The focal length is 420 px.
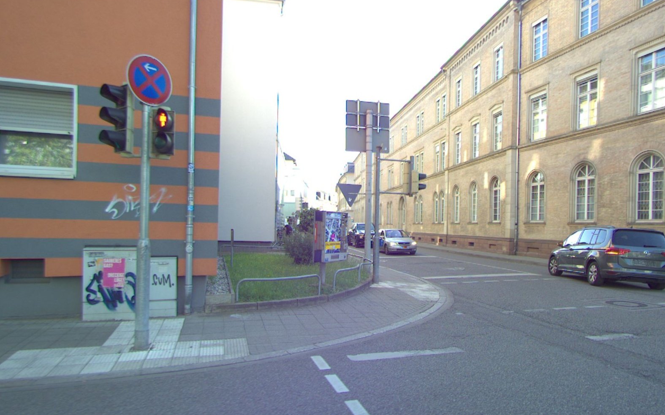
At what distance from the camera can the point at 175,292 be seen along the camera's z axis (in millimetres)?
6871

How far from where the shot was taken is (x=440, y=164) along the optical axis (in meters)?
35.6

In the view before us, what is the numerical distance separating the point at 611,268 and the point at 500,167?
15.1 meters

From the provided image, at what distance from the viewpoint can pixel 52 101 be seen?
6558mm

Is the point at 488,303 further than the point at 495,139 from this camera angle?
No

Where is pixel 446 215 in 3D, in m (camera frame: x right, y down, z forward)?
(8.96, 0.59, 32.42)

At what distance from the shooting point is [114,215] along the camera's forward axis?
21.2 feet

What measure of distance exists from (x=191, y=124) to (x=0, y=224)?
3057 millimetres

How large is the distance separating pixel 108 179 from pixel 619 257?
1149cm

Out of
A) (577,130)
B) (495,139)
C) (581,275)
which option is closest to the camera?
(581,275)

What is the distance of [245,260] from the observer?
1223 cm

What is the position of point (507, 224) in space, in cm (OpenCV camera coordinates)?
(1002, 94, 2370)

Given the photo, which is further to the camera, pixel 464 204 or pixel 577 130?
pixel 464 204

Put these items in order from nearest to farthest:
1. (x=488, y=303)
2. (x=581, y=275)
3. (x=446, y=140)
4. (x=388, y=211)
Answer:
(x=488, y=303) < (x=581, y=275) < (x=446, y=140) < (x=388, y=211)

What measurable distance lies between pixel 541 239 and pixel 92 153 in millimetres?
21163

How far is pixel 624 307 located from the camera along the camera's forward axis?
7.92 meters

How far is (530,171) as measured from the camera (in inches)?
899

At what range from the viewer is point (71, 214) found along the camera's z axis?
6.29 m

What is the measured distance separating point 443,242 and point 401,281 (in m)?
22.6

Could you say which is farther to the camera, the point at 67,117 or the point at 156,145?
the point at 67,117

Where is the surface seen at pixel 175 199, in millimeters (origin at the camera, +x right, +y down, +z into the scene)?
(-2533, -114, 6712)

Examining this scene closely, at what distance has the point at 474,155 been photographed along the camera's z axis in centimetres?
2790

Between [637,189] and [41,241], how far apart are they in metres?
20.5
